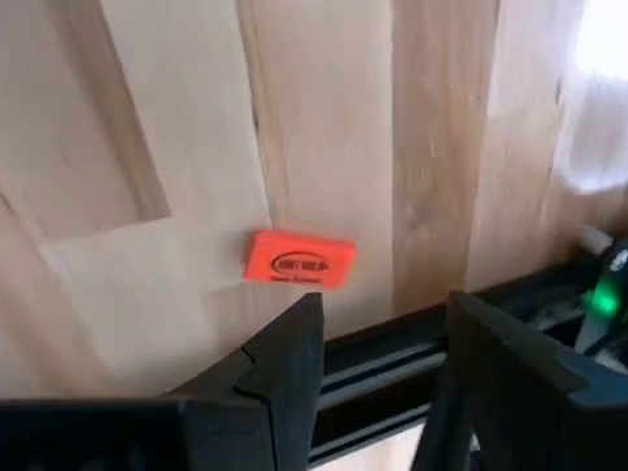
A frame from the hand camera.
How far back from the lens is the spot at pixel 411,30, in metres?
It's about 0.150 m away.

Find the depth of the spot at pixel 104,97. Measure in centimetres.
Looks like 13.2 cm.

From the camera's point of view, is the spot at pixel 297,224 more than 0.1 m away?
Yep.

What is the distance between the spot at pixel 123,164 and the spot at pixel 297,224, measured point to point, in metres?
About 0.068 m, straight-line.

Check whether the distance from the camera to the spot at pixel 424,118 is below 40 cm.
Yep.

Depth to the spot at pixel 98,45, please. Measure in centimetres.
Around 12.5 cm.

